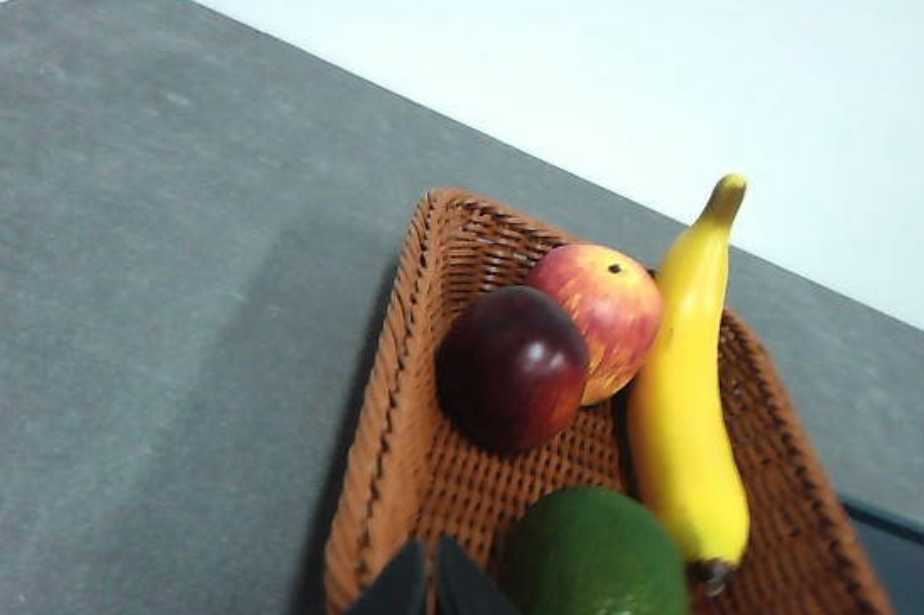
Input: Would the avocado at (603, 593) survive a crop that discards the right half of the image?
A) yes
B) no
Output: B)
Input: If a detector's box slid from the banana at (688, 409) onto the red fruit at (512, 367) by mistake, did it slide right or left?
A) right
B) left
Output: B)
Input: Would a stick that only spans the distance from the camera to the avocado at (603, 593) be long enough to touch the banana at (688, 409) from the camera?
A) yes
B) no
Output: B)
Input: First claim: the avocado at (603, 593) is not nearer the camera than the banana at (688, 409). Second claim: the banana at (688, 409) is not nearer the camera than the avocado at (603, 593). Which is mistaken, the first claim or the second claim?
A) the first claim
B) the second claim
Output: A)
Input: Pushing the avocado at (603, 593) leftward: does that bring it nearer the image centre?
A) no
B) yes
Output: B)
